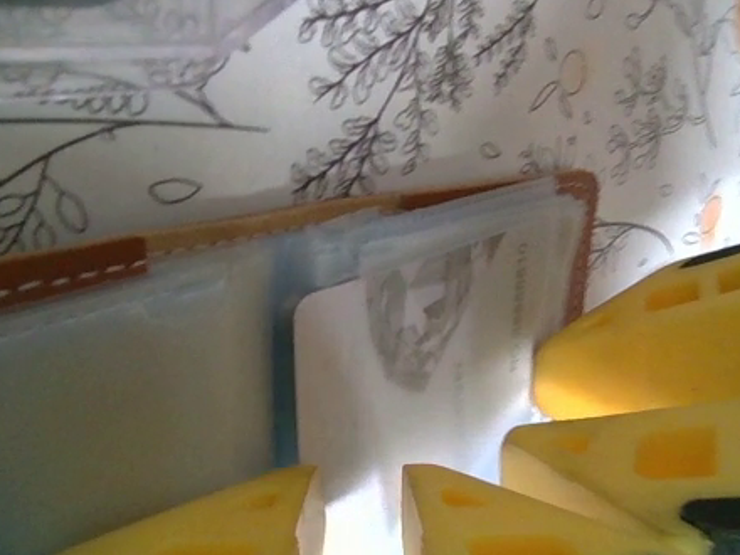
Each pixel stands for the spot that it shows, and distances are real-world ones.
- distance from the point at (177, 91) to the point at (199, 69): 0.004 meters
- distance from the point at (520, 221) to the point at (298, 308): 0.049 meters
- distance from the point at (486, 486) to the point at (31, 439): 0.053 meters
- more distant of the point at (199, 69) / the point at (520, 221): The point at (520, 221)
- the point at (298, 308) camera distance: 0.087 meters
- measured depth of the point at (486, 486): 0.082 meters
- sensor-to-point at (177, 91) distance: 0.075 meters
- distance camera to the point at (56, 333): 0.067 meters
